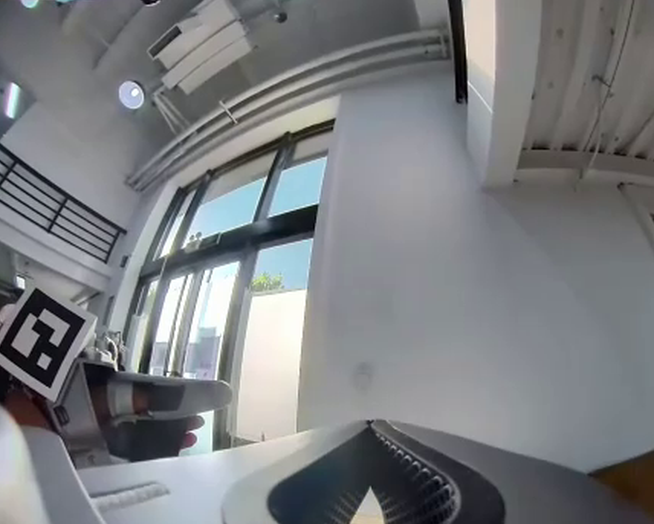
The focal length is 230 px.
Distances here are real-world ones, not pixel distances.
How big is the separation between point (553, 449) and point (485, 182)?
4.982 feet

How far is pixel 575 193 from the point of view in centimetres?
98.1

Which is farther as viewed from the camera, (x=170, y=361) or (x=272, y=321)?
(x=170, y=361)

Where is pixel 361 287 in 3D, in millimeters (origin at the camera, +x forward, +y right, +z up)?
(1287, 191, -144)

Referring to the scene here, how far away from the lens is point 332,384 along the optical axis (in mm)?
1093

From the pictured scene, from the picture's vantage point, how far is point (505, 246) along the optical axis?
1.032 m

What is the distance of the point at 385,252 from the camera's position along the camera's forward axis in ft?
4.351

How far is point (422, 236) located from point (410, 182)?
463 mm

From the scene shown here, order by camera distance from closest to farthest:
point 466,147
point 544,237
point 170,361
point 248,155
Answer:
1. point 544,237
2. point 466,147
3. point 170,361
4. point 248,155

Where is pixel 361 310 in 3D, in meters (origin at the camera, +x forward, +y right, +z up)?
(1.220, 0.183, -0.263)

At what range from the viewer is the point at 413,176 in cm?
153.1

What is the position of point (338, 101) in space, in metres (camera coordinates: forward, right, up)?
(2.807, 0.075, 2.077)

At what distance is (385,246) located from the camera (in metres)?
1.347

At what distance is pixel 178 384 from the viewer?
0.161 meters

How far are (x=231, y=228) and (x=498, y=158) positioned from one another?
262.8cm

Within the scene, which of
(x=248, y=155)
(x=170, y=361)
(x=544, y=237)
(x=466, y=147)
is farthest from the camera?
(x=248, y=155)

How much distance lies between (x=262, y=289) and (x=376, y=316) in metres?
1.255

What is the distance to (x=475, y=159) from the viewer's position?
131.4cm

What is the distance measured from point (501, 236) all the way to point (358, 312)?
3.025 feet

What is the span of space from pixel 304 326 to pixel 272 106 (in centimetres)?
323.1

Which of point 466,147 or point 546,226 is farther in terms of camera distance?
point 466,147

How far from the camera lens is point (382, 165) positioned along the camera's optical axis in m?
1.706
